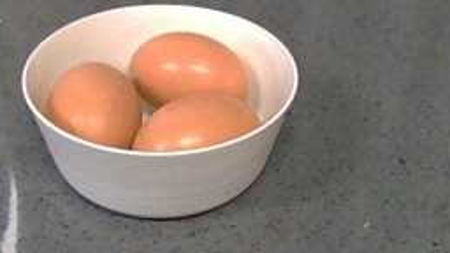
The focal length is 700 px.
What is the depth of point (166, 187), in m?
0.271
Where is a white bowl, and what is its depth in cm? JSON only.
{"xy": [178, 183], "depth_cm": 26.9}
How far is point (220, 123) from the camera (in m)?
0.277
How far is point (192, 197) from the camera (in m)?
0.278
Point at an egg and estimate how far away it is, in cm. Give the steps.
Position in the image: (94, 104)
Edges: (56, 82), (140, 124)
Size in the image = sqrt((140 - 56)**2 + (124 - 82)**2) = 94 px
True size ~ 4.2 cm
Depth = focal length * true size / size in the image = 700 * 4.2 / 94 = 31.3 cm
